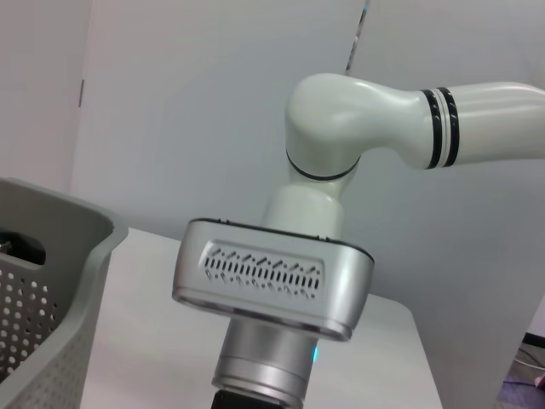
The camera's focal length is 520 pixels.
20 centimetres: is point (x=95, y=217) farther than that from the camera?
yes
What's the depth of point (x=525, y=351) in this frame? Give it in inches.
The camera is 93.6 inches from point (x=525, y=351).
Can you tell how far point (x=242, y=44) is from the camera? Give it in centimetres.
The depth is 77.7 centimetres.
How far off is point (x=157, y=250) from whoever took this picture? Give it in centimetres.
77.1 centimetres.
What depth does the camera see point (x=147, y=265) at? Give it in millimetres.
About 720 millimetres.
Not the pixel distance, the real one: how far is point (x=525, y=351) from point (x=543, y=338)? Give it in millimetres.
Best guess: 152 millimetres.
